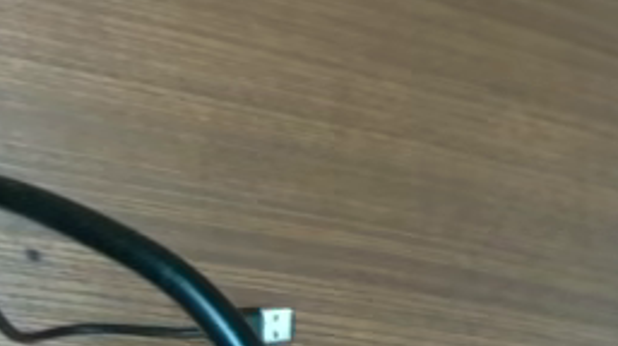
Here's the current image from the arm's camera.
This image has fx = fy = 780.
Operator: How far from the camera would you say point (460, 212) is?
Robot: Estimated at 32.6 cm.
Operator: Report the depth value at point (70, 179).
Robot: The camera is 28.8 cm from point (70, 179).
Operator: Estimate the distance from the camera to point (75, 183).
Robot: Approximately 28.8 cm.
Operator: Not the pixel distance, the real one: how far is point (75, 183) from point (263, 54)?
Robot: I'd say 9.4 cm.
Operator: What's the z-distance of point (239, 260) from the camera?
Robot: 29.3 cm, roughly.
Operator: Please determine how far apart point (258, 121) and point (143, 123) are.
Robot: ~4.5 cm
